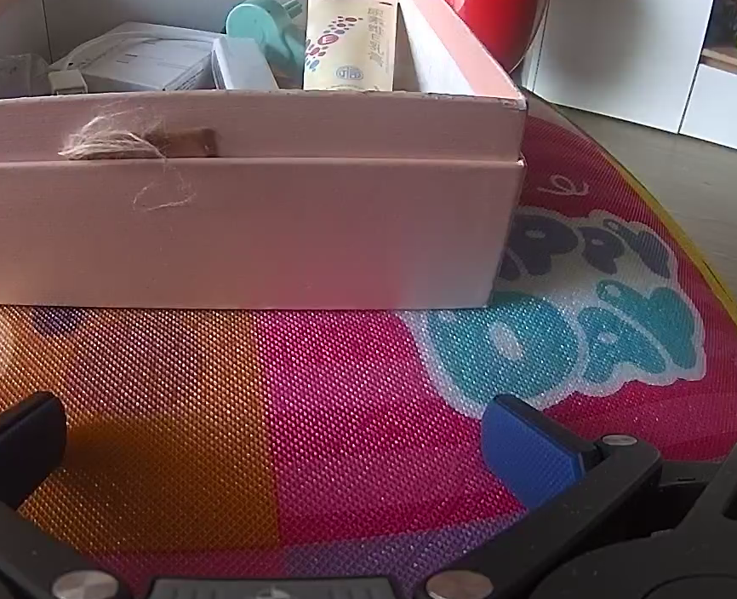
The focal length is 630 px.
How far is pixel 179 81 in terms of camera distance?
25.3 cm

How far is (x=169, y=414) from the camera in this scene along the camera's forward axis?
0.155 m

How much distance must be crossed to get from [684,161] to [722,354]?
1511 mm

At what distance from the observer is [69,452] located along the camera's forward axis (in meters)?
0.141

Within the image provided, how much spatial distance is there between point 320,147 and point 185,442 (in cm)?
8.0

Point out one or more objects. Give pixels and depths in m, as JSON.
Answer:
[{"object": "open pink cardboard box", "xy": [180, 204], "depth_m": 0.155}]

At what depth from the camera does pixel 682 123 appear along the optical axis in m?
1.544

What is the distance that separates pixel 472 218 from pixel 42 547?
13.6 centimetres

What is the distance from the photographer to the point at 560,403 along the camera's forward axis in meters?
0.170

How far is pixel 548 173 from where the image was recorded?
263 mm

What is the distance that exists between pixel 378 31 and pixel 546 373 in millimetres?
173

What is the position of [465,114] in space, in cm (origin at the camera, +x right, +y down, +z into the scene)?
(2.5, -4.5, 15.1)

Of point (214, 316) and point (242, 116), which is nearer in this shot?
point (242, 116)

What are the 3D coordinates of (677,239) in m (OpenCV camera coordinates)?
(0.143, -0.024, 0.266)

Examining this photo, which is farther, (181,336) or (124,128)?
(181,336)

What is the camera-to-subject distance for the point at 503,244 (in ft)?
0.581

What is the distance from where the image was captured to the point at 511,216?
0.171 metres

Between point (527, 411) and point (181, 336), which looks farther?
point (181, 336)
